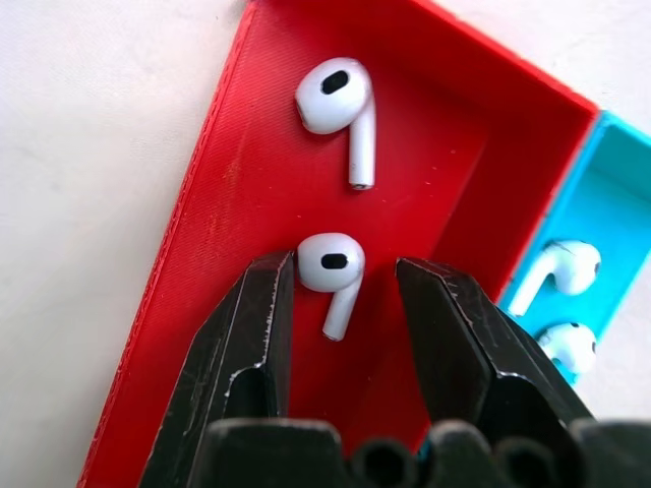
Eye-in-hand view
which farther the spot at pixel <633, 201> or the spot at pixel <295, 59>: The spot at pixel <633, 201>.
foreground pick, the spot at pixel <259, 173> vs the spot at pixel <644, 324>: The spot at pixel <259, 173>.
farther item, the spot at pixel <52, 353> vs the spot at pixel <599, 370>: The spot at pixel <599, 370>.
